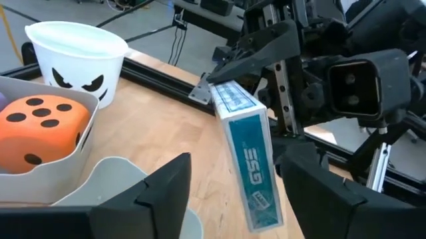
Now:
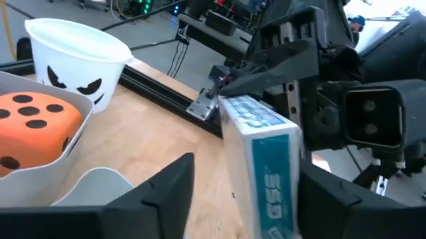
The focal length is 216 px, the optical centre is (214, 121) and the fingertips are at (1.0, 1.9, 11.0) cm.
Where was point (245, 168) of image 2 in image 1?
[227, 146]
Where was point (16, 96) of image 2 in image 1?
[29, 100]
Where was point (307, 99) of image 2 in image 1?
[294, 77]
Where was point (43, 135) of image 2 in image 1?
[57, 133]
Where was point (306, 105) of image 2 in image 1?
[294, 83]
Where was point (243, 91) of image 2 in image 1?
[229, 77]
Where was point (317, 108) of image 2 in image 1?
[304, 84]
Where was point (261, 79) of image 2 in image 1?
[245, 64]
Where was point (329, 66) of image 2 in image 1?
[318, 41]
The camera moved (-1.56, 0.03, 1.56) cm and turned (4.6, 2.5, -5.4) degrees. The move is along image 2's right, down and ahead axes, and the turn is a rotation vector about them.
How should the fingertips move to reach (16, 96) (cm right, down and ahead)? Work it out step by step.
Same point in image 1: (29, 100)
Lens distortion: small
With the camera's turn undone = (29, 100) rotated by (-4.6, -2.5, 5.4) degrees = (16, 99)
Disparity in y = 99 - 96 = 3 px, too small to triangulate
Depth by eye: about 23.7 cm
Right of the camera: about -22.0 cm
Down from the camera: about -2.8 cm
Offset = (right, down, depth) - fingertips = (-22.0, -2.8, 23.7) - (1.0, 1.9, 11.0) = (-23.0, -4.7, 12.7) cm
Between the fingers? no
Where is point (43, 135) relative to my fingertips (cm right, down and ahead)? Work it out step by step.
Same point in image 1: (57, 133)
Lens distortion: small
With the camera's turn undone = (57, 133) rotated by (-4.6, -2.5, 5.4) degrees = (40, 135)
Disparity in x = 40 - 43 = -3 px, too small to triangulate
Depth by eye: about 21.6 cm
Right of the camera: about -17.3 cm
Down from the camera: about 1.4 cm
Offset = (right, down, depth) - fingertips = (-17.3, 1.4, 21.6) - (1.0, 1.9, 11.0) = (-18.3, -0.5, 10.6) cm
Between the fingers? no
